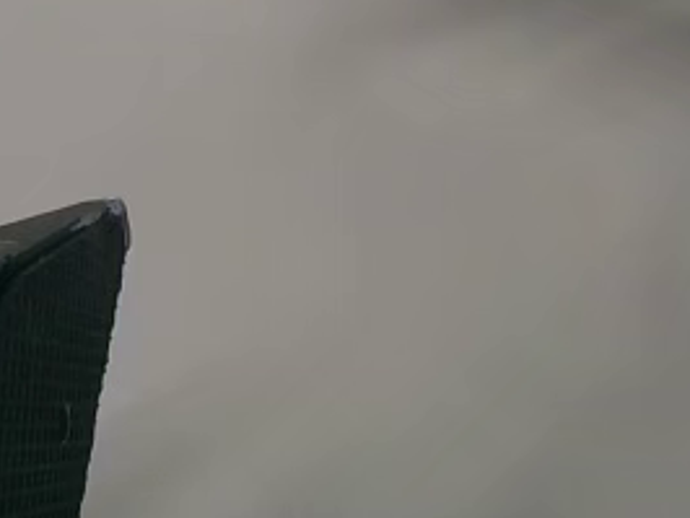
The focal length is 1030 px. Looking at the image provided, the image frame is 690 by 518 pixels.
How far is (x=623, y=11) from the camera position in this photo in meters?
0.299

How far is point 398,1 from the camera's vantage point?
10.99 inches

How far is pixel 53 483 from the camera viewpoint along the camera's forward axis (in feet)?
0.278

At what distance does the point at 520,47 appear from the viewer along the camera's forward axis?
0.907ft

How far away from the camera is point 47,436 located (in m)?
0.083

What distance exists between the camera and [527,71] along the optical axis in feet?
0.885

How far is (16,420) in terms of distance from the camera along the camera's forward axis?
0.077 m
